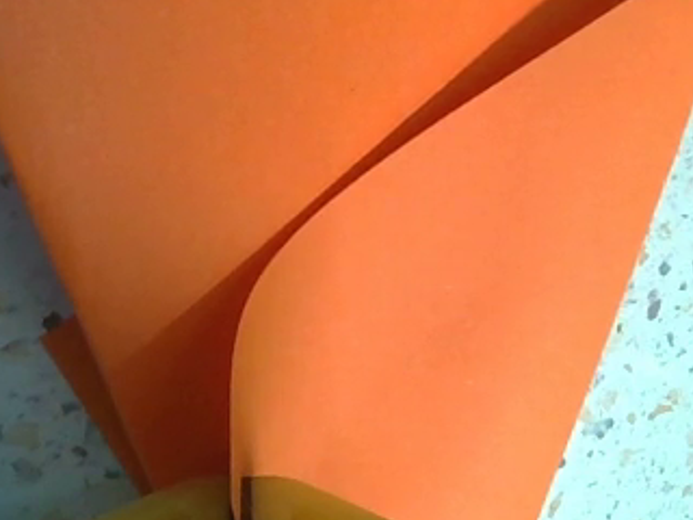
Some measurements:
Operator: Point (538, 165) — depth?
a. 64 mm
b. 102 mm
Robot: b
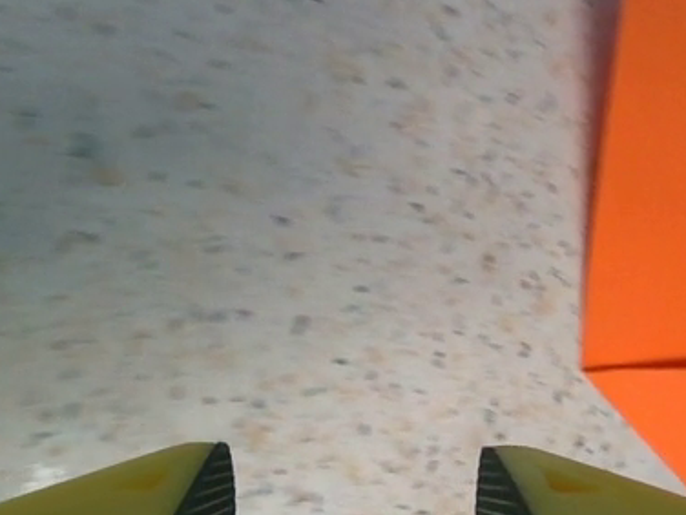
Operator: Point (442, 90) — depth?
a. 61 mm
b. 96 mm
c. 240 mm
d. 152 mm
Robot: d
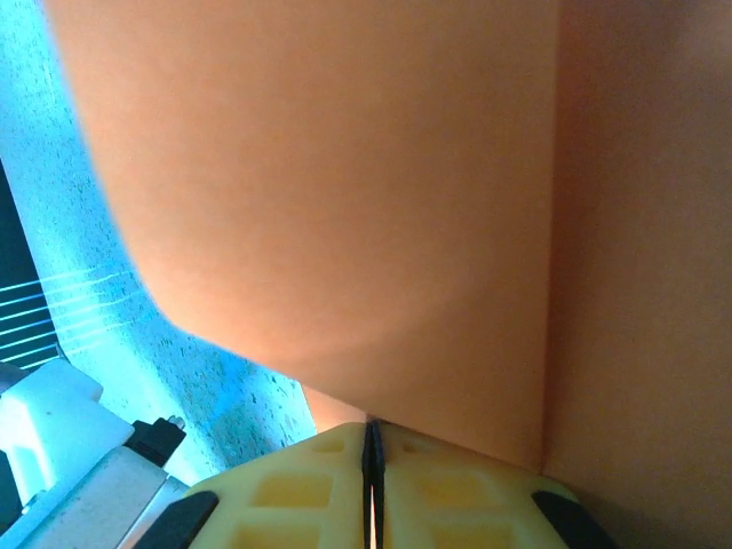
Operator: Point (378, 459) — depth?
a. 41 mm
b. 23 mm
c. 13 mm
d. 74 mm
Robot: d
